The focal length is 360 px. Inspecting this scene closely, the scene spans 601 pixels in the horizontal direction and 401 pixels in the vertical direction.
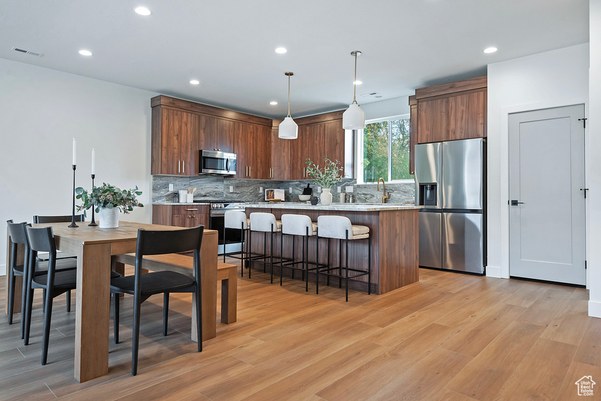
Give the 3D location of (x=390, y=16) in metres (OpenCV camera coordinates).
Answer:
(0.80, -1.66, 3.24)

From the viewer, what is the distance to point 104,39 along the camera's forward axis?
3697mm

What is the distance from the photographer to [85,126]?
4914 mm

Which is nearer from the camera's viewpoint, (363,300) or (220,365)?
(220,365)

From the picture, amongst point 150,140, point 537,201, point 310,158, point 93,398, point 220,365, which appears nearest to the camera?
point 93,398

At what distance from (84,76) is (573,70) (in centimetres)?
596

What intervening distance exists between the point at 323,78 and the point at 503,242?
3.10 meters

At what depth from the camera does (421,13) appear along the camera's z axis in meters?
3.19

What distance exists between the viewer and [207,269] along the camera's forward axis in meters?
2.33

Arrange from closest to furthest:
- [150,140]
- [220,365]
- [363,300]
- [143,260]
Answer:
[220,365]
[143,260]
[363,300]
[150,140]

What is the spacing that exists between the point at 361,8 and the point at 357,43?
69 cm

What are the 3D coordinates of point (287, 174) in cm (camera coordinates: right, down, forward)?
(-26, -50, 703)

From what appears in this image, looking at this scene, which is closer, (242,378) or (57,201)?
(242,378)

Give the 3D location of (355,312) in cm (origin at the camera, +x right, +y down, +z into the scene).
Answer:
(45, 91, 294)

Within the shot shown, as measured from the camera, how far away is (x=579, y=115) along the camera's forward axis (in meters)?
3.82

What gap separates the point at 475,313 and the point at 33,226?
11.7ft

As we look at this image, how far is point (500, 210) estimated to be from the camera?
4332 mm

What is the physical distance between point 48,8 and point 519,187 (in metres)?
5.08

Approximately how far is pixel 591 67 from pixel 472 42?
116cm

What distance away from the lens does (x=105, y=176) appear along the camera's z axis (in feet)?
16.8

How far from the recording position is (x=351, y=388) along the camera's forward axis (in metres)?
1.74

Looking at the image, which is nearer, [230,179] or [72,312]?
[72,312]

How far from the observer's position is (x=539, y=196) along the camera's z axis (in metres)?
4.07
